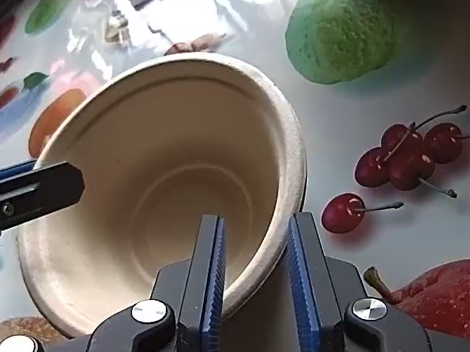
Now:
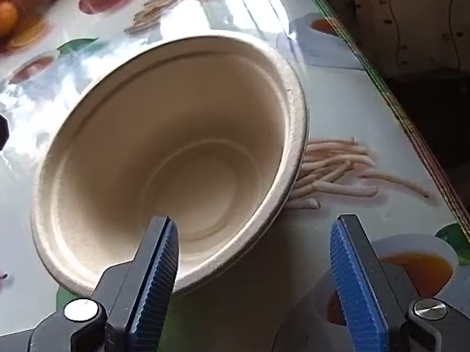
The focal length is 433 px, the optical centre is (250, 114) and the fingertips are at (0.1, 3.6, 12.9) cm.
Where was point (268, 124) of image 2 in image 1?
out of view
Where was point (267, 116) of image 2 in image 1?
out of view
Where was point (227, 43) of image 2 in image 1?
out of view
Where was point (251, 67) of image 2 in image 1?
out of view
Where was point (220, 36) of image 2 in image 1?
out of view
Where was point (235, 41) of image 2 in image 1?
out of view
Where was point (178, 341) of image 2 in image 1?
[414, 38]
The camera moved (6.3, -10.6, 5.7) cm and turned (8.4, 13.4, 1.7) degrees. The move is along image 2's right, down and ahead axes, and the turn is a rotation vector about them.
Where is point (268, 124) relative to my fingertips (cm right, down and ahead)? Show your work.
In image 1: out of view, so can't triangulate
Depth by eye ≈ 18.8 cm
Right of the camera = (x − centre x) × depth / focal length = (268 − 250) × 18.8 / 433 = 0.8 cm
Down from the camera = (y − centre y) × depth / focal length = (124 − 114) × 18.8 / 433 = 0.4 cm
Offset = (right, down, depth) − fingertips = (0.8, 0.4, 18.8) − (0.1, 3.6, 12.9) = (0.7, -3.2, 5.9) cm
Between the fingers? no
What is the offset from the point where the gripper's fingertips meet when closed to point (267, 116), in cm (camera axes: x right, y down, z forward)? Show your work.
In image 1: out of view, so can't triangulate
Depth by eye ≈ 18.6 cm
Right of the camera = (x − centre x) × depth / focal length = (267 − 250) × 18.6 / 433 = 0.7 cm
Down from the camera = (y − centre y) × depth / focal length = (116 − 114) × 18.6 / 433 = 0.1 cm
Offset = (right, down, depth) − fingertips = (0.7, 0.1, 18.6) − (0.1, 3.6, 12.9) = (0.6, -3.5, 5.7) cm
Between the fingers? no
